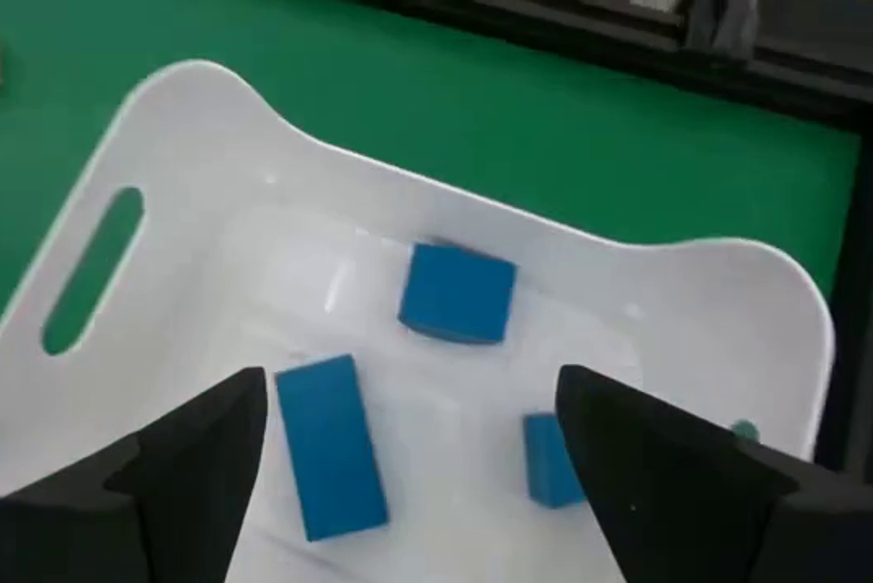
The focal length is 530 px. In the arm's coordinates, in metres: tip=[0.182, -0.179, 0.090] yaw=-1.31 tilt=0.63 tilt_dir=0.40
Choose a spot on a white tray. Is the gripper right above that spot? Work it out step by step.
White tray: pixel (226, 180)
Spot straight below the gripper: (412, 411)
Error right in the image: about -0.069 m
Error up in the image: about 0.086 m
Image right, in the arm's axes = (cos(yaw), sin(yaw)) = (cos(-1.31), sin(-1.31)) = (0.258, -0.966)
Image up, in the arm's axes = (-sin(yaw), cos(yaw)) = (0.966, 0.258)
Move = error right * image right + error up * image up = -0.069 * (0.258, -0.966) + 0.086 * (0.966, 0.258) = (0.065, 0.089) m
Target = tip + move = (0.182, -0.179) + (0.065, 0.089) = (0.247, -0.090) m
Distance to move = sqrt(0.065^2 + 0.089^2) = 0.110 m
Lined up (within 0.02 m)? 0.110 >= 0.02, so no
